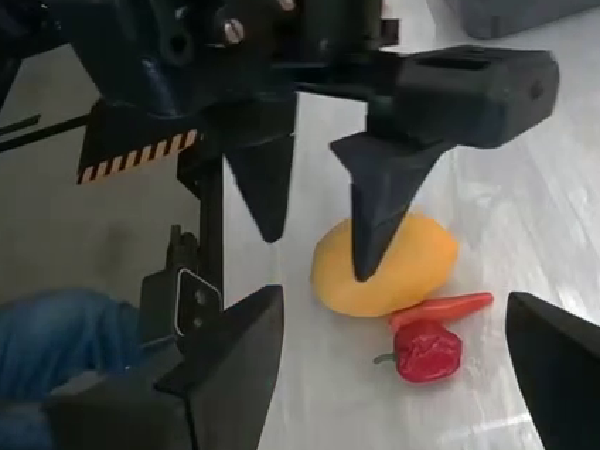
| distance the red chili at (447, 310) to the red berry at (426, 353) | 31 millimetres |
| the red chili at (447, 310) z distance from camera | 241 millimetres |
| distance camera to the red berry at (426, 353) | 222 millimetres |
